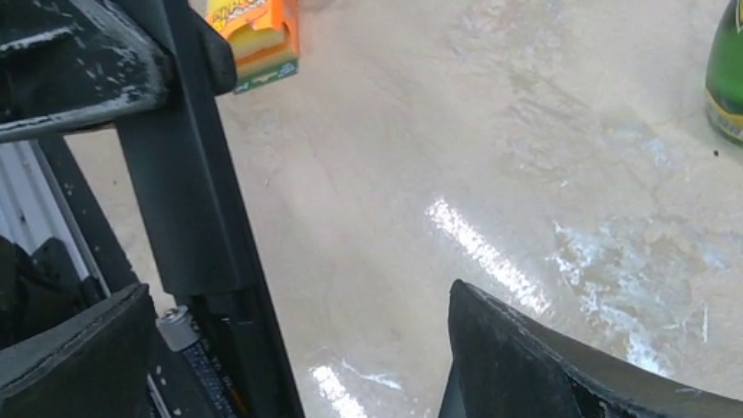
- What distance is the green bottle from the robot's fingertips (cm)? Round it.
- 28 cm
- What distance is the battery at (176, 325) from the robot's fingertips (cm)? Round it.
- 4 cm
